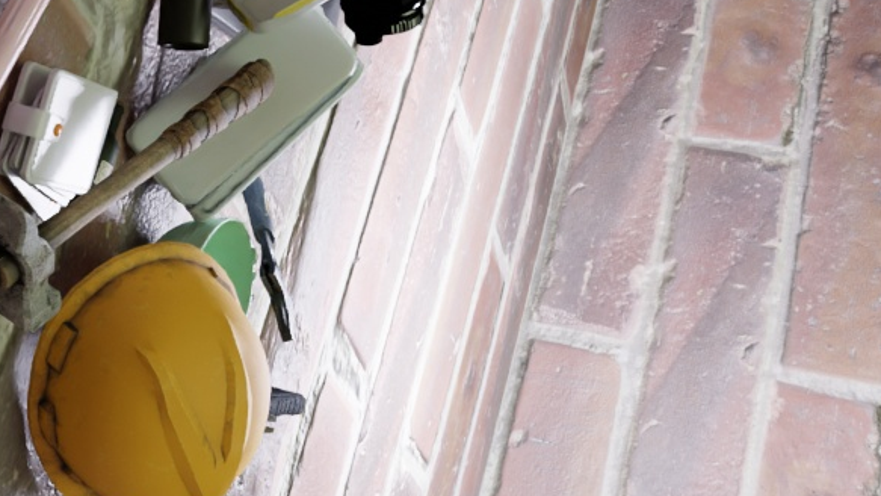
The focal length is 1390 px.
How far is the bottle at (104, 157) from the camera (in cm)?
112.6
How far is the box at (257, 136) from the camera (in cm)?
121.8
